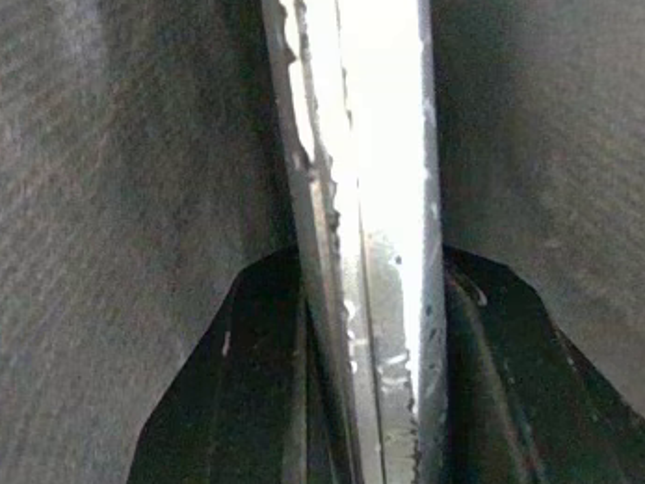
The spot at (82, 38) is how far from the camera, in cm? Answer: 7.6 centimetres
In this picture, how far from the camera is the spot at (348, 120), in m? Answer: 0.061 metres
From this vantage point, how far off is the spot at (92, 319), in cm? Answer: 8.3 centimetres
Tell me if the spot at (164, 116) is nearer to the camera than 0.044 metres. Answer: No
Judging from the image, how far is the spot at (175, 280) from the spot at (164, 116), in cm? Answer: 2.2 centimetres
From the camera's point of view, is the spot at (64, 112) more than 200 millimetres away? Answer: No
